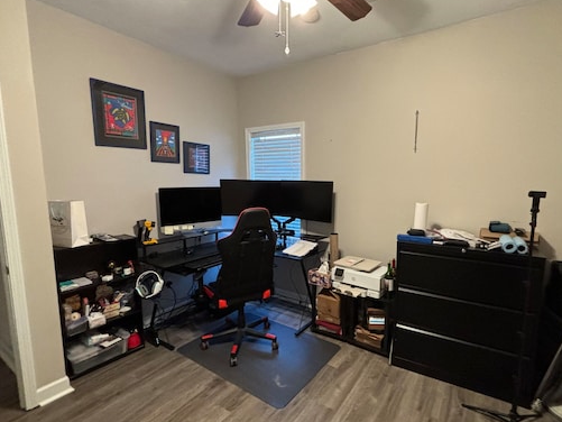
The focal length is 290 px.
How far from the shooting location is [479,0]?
6.33 ft

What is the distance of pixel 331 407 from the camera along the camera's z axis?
6.16 ft

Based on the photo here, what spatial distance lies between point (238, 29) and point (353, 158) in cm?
150

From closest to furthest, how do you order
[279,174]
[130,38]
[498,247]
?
1. [498,247]
2. [130,38]
3. [279,174]

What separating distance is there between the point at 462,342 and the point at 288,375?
1298 millimetres

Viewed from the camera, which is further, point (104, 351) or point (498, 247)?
point (104, 351)

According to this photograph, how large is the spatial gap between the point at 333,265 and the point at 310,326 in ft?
2.31

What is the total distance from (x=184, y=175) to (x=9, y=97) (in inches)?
60.9

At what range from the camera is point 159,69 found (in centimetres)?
296

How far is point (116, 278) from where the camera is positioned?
8.11 feet

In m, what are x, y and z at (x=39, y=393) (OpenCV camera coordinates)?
(-1.55, 1.19, 2.02)

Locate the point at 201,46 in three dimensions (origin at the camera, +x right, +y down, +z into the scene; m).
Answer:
(-0.72, -1.52, 2.82)

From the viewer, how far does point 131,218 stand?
285 centimetres

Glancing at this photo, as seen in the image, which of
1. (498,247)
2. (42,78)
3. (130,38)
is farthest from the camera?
(130,38)

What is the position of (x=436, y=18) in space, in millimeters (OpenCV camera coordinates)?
(1205, -1474, 2178)

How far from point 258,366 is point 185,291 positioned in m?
1.38

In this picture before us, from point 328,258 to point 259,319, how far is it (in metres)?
0.96

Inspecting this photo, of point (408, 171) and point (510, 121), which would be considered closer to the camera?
point (510, 121)

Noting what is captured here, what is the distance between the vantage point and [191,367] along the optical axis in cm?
236

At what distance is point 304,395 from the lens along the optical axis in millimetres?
2002

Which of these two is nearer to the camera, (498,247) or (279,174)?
(498,247)

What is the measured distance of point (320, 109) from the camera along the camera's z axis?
306cm

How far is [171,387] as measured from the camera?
215cm
